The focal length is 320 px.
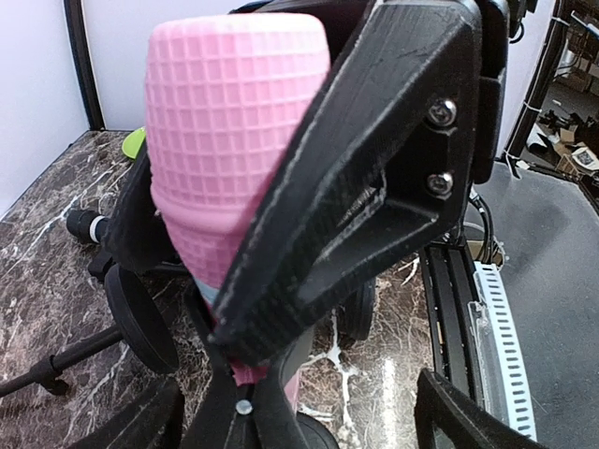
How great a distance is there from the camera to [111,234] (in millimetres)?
75

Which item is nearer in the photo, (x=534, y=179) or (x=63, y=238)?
(x=63, y=238)

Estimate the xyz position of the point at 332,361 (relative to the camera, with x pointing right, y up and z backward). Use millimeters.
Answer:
(42, -138, -306)

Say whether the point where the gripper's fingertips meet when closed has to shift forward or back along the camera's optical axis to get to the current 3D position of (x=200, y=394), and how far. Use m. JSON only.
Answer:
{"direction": "forward", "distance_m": 0.180}

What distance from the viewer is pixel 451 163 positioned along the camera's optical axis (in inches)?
2.74

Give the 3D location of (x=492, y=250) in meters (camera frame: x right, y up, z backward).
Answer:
(0.307, -0.037, -0.424)

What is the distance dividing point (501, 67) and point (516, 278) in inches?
17.32

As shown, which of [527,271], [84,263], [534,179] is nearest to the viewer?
[84,263]

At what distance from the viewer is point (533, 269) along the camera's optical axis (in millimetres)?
399

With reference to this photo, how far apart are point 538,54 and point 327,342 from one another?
2.203 ft

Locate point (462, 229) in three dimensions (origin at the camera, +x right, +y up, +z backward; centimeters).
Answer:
(26.3, -0.6, -44.6)

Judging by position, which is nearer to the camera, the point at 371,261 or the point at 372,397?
the point at 371,261

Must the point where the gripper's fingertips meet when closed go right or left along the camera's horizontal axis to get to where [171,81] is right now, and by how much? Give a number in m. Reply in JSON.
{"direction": "left", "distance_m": 0.023}

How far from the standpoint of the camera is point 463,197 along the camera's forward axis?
0.255 feet

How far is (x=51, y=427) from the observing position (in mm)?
216

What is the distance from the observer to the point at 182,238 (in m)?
0.06

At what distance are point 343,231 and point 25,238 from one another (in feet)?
1.78

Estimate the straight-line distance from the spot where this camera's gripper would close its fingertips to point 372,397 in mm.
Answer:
231

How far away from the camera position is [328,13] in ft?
0.23

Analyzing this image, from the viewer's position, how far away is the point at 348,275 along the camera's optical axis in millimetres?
64

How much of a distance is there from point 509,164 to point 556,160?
2.79m

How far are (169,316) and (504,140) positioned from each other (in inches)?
28.98

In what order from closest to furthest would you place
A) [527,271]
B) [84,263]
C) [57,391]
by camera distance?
[57,391], [84,263], [527,271]

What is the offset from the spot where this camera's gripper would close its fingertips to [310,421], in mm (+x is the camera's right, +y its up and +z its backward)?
(14, -120, -156)

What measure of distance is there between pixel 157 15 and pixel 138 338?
24.42 inches

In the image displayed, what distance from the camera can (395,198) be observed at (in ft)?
0.27
